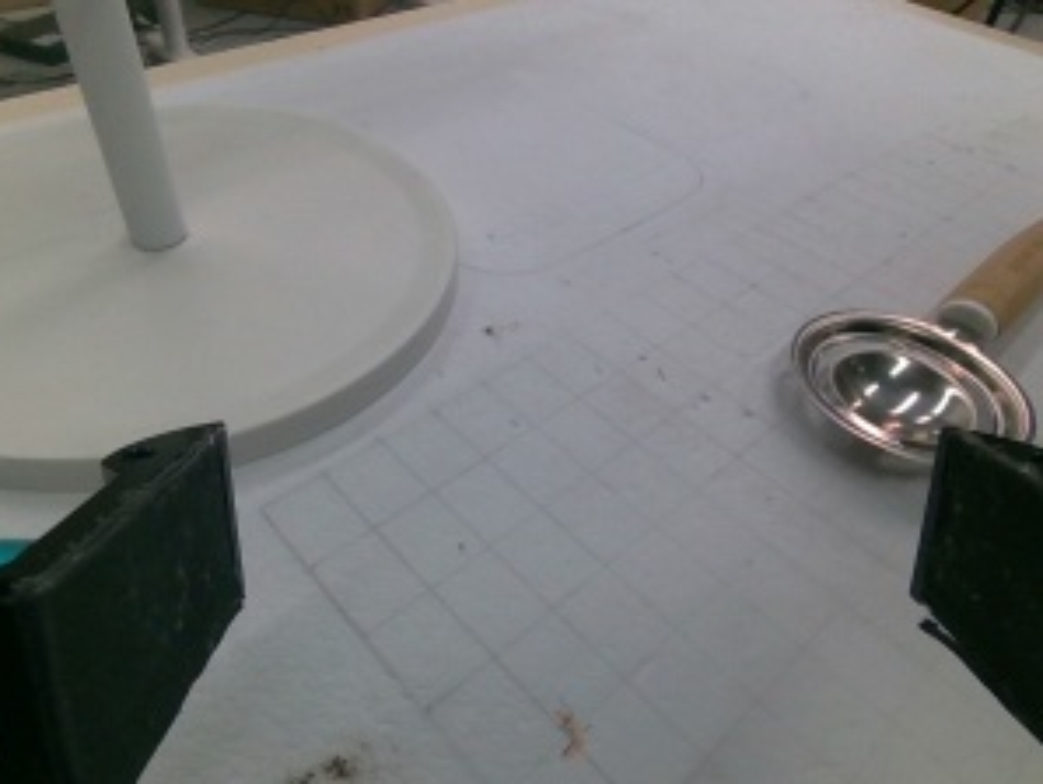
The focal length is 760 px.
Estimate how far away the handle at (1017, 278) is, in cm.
28.3
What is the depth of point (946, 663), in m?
0.182
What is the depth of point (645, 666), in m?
0.177
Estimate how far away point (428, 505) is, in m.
0.205
